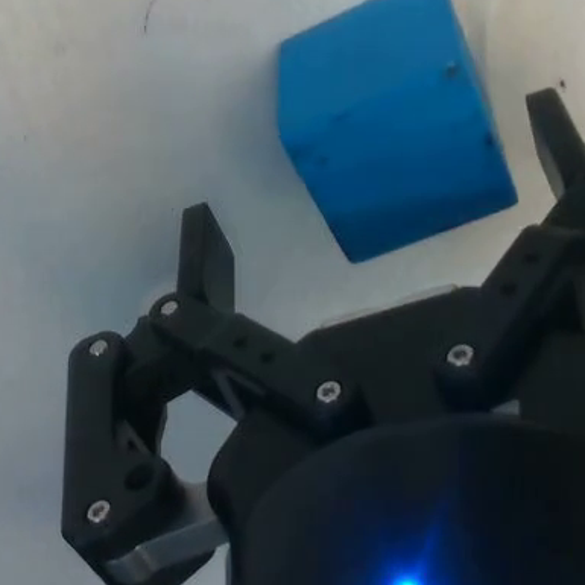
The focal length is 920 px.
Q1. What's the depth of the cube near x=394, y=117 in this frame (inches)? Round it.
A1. about 9 inches

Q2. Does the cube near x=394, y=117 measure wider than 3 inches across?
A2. nope

